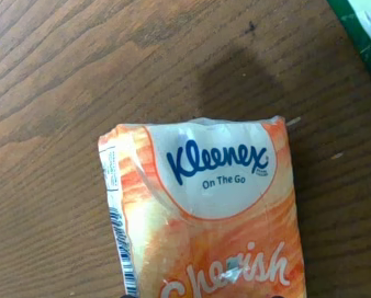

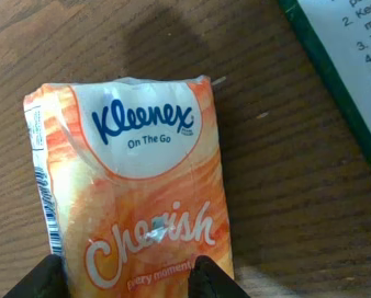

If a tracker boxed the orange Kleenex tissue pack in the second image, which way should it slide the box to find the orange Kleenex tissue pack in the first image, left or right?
Right
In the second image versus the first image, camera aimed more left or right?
Right
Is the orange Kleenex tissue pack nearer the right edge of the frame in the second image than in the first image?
No
